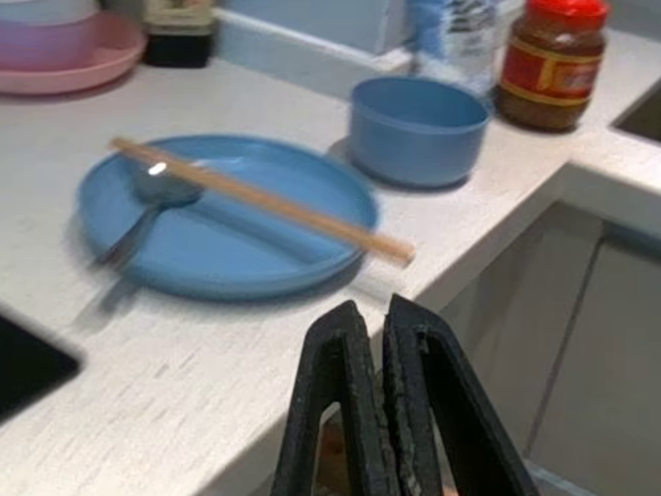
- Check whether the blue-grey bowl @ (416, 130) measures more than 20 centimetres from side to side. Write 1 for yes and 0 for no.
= 0
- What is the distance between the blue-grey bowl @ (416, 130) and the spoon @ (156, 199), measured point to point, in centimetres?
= 19.9
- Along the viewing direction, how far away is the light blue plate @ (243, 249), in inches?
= 22.6
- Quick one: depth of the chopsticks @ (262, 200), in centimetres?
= 56.9
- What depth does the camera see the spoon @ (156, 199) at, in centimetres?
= 60.0
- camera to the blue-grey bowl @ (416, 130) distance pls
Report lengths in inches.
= 25.1
